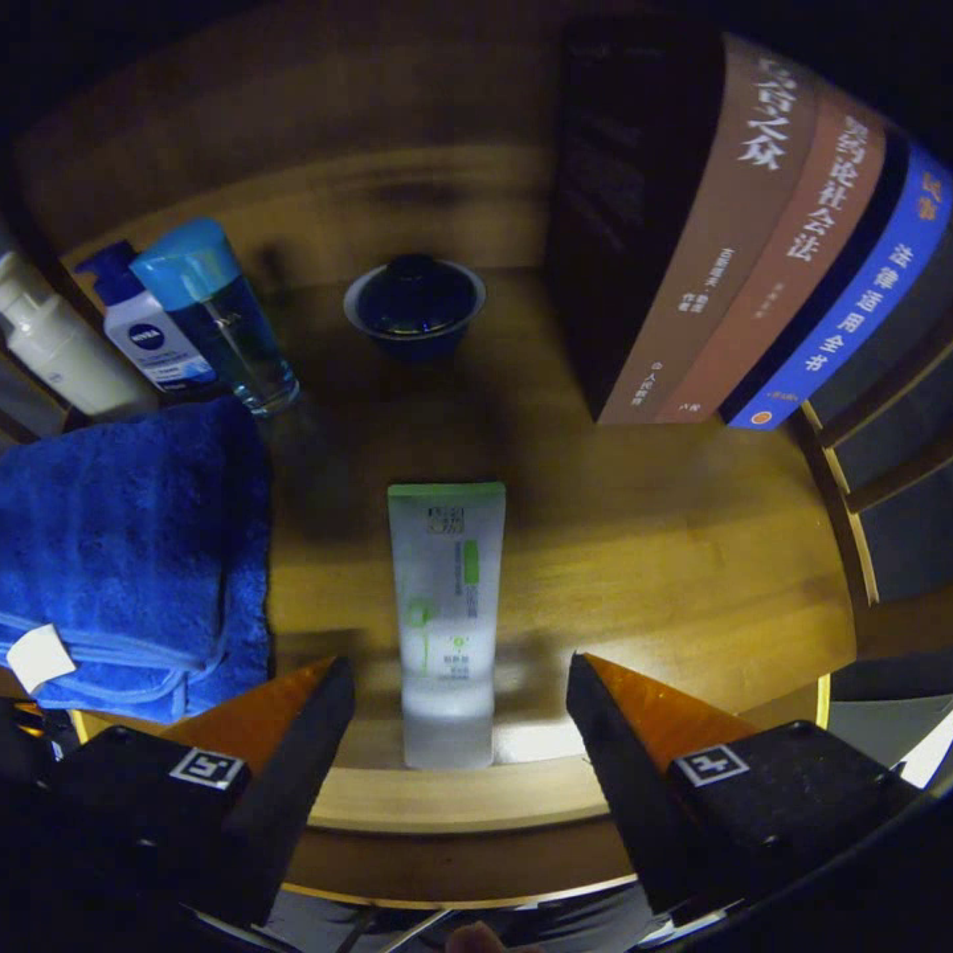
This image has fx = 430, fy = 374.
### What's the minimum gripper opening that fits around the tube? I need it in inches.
1.7 inches

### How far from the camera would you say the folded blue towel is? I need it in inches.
5.4 inches

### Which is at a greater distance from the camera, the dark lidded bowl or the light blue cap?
the dark lidded bowl

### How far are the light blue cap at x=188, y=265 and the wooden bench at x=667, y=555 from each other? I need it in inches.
10.3 inches

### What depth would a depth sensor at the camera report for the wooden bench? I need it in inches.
7.9 inches

